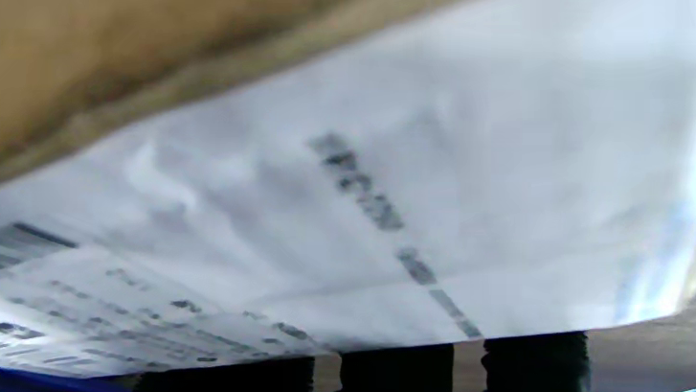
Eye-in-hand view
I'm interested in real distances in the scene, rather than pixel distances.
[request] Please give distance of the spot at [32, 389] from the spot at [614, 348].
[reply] About 313 millimeters
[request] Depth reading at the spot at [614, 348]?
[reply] About 315 millimeters
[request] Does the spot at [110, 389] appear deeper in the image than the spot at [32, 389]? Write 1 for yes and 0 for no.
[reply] 1
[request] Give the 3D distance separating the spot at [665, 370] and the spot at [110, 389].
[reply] About 358 millimeters
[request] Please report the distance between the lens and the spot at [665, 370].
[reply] About 377 millimeters
